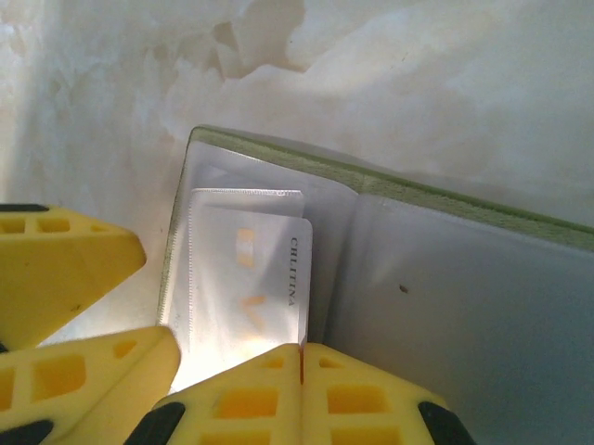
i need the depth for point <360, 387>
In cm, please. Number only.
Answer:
7.0
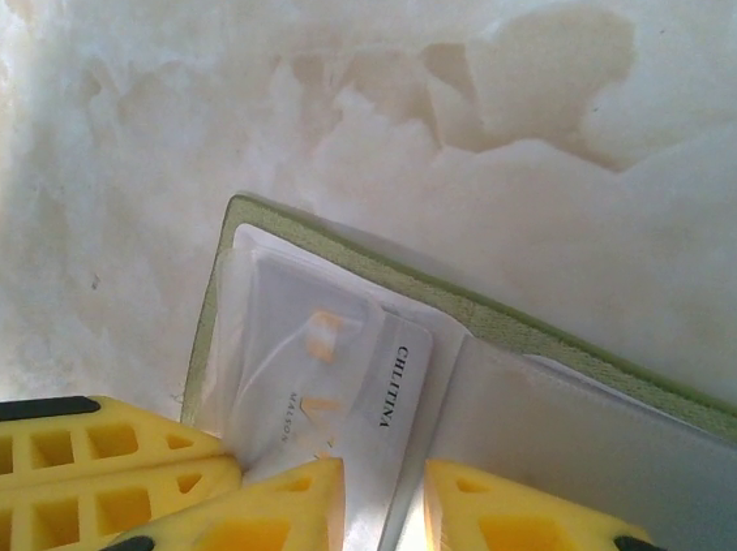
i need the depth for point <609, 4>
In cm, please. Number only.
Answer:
8.6
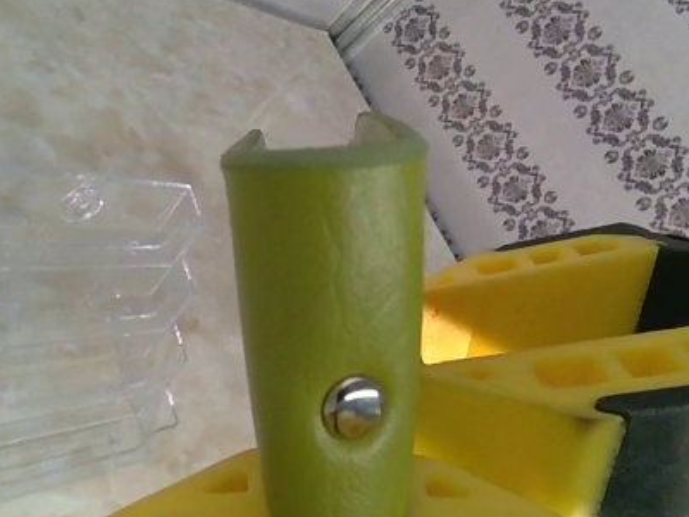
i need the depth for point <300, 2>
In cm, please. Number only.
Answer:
79.8
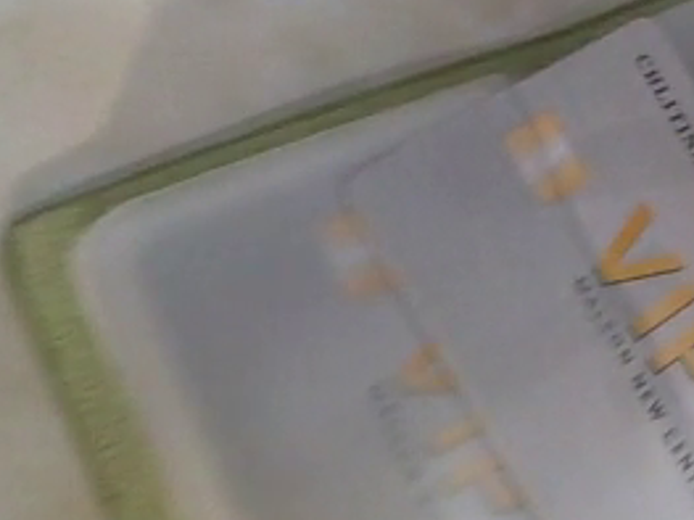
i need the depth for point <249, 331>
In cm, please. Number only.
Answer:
13.4
